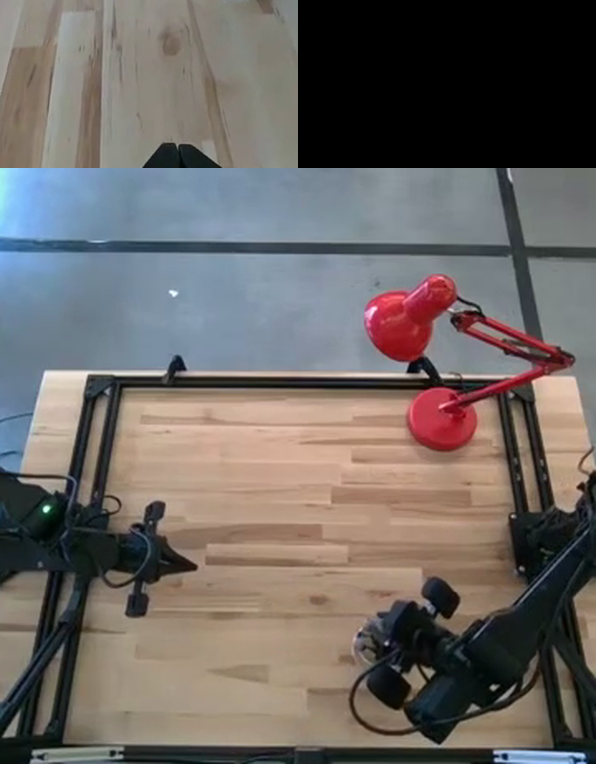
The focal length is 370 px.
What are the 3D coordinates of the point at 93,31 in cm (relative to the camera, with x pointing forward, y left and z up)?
(37.3, 5.6, 5.2)

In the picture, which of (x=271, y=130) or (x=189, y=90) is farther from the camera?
(x=189, y=90)

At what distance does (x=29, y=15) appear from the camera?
391 millimetres

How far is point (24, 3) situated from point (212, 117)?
24.2cm

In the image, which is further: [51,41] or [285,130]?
[51,41]

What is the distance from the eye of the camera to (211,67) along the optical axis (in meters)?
0.34

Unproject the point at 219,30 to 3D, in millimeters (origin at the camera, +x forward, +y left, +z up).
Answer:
(370, -70, 53)

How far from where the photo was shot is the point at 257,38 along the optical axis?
0.36 meters

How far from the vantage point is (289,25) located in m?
0.37

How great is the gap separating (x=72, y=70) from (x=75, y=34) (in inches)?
1.87

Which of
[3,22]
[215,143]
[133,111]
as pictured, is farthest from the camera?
[3,22]

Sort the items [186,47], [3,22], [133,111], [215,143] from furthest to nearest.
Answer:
[3,22]
[186,47]
[133,111]
[215,143]

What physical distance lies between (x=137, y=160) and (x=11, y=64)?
6.16 inches

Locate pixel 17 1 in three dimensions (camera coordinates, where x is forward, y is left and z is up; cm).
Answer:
(40.8, 14.4, 9.0)

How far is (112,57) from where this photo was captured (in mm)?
348

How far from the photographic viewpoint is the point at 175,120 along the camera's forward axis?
300 millimetres

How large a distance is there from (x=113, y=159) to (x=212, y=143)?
0.08 meters

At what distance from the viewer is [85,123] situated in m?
0.30

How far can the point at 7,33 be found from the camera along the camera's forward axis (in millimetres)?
373

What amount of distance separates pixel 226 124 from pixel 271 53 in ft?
0.32

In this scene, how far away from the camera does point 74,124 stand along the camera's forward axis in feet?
0.98

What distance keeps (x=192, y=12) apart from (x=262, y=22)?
72 mm

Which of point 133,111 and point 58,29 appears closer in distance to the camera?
point 133,111
